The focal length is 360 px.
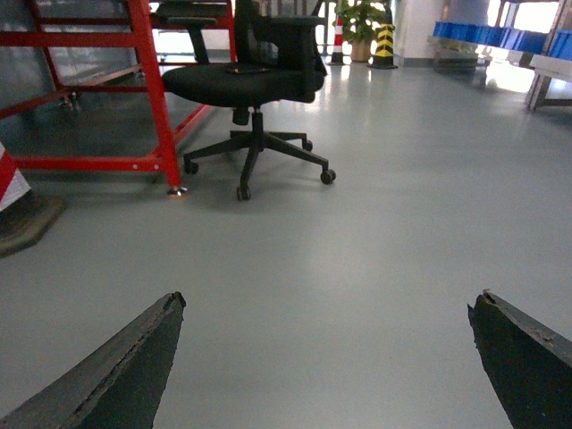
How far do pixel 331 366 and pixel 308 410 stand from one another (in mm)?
109

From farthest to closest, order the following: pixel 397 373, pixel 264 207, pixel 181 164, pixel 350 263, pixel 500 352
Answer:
pixel 181 164
pixel 264 207
pixel 350 263
pixel 397 373
pixel 500 352

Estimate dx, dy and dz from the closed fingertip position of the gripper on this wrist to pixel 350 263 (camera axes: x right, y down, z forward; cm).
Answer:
(16.6, 9.7, 95.5)

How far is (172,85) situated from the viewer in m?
1.29

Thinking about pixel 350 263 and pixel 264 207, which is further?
pixel 264 207

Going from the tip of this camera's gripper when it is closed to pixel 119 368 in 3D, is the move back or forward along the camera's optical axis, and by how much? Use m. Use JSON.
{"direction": "back", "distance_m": 0.027}

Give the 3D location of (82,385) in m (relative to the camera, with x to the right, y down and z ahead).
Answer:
(-0.040, 0.031, 0.068)

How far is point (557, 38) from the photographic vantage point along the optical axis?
219.8 cm

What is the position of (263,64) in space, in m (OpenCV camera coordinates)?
(-0.123, -0.694, 1.567)

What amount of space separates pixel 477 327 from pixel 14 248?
1358 mm

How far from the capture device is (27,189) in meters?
1.24

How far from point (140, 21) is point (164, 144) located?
39.5 centimetres

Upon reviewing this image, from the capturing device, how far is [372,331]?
841 millimetres

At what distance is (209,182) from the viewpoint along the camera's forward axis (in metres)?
1.53

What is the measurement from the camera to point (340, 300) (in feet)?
3.04

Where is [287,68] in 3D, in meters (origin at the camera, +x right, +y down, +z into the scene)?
(-0.016, -0.645, 1.489)

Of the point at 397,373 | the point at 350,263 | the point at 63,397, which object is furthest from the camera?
the point at 350,263

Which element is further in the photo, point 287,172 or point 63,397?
point 287,172

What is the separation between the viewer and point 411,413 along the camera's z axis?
674 millimetres

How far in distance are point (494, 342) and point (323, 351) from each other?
29.57 inches

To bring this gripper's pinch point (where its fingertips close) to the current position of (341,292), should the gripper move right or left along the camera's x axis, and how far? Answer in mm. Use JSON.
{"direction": "right", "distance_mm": 125}

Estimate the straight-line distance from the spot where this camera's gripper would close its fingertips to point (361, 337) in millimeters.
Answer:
780

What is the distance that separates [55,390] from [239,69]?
4.908ft

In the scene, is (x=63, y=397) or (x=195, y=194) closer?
(x=63, y=397)

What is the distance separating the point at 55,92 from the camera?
2447mm

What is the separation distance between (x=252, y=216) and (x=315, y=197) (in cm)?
27.3

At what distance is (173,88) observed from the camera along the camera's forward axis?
4.253ft
